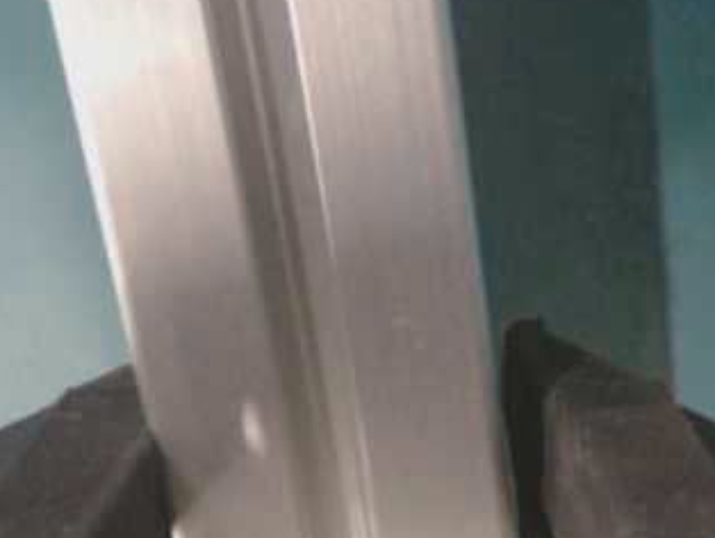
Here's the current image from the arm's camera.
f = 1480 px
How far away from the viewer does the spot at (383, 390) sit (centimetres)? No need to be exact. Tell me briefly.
Estimated at 12 cm.

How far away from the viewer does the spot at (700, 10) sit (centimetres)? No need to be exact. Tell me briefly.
Estimated at 18 cm.

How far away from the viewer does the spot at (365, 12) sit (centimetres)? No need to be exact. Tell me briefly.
Estimated at 11 cm.

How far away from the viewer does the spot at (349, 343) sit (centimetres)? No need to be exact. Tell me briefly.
Estimated at 12 cm.

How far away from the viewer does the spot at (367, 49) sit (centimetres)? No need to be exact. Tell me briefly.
Estimated at 11 cm.

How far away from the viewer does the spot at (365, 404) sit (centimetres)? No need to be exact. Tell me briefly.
Estimated at 12 cm.

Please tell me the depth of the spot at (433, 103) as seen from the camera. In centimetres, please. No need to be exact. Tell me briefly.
11 cm or so.

